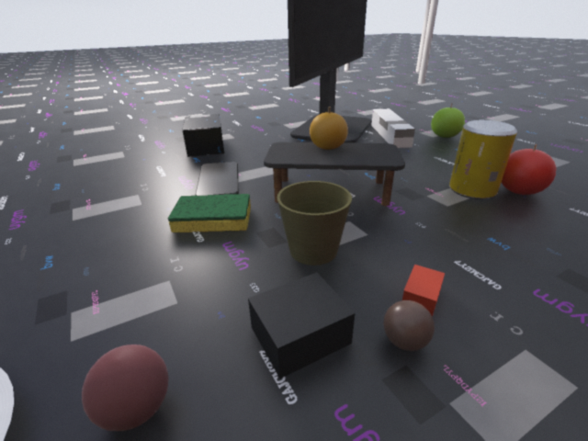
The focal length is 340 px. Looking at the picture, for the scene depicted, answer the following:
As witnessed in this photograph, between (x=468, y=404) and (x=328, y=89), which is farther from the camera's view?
(x=328, y=89)

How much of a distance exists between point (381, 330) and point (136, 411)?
0.214 m

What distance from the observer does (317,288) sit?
318 millimetres

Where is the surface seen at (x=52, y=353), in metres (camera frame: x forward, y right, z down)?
(0.308, -0.219, 0.121)

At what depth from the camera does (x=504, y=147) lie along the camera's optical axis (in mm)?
500

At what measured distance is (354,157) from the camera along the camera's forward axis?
52.7 cm

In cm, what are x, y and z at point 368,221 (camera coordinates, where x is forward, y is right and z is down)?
(49.4, 10.9, 0.2)

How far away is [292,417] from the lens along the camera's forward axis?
255mm

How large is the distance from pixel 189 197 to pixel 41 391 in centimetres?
30.3

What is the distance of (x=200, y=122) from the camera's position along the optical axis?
757 mm

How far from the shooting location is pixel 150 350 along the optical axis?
0.254 metres

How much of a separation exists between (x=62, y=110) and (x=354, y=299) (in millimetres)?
1251

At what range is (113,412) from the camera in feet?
0.724

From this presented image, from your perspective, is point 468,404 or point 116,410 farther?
point 468,404

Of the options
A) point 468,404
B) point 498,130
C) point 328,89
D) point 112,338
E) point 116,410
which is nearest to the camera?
point 116,410

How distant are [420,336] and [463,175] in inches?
13.85

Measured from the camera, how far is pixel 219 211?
0.478 metres

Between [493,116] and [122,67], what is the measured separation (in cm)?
218.5

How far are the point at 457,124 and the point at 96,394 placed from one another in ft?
2.697

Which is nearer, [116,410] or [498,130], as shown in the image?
[116,410]

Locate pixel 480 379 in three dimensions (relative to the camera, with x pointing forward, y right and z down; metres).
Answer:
(0.278, 0.153, 0.131)

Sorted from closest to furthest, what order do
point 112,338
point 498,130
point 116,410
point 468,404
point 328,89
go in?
point 116,410 → point 468,404 → point 112,338 → point 498,130 → point 328,89

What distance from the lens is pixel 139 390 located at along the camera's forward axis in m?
0.228
